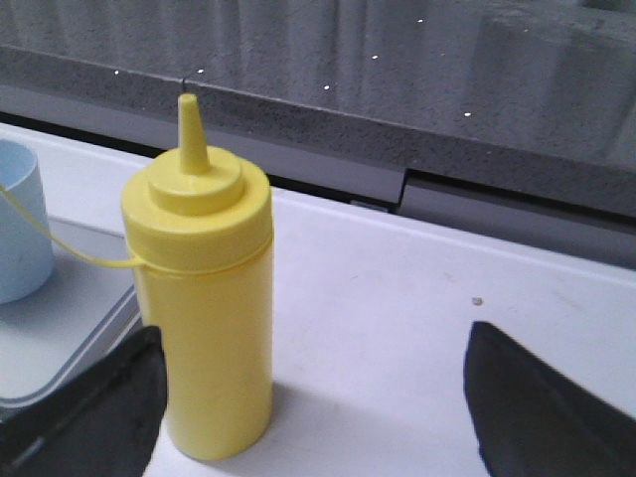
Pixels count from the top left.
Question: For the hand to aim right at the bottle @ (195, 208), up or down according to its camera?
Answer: Up

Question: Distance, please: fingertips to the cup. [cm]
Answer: 24.7 centimeters

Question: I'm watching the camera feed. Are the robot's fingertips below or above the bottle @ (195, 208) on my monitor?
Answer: Below

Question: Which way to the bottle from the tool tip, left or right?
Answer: Left

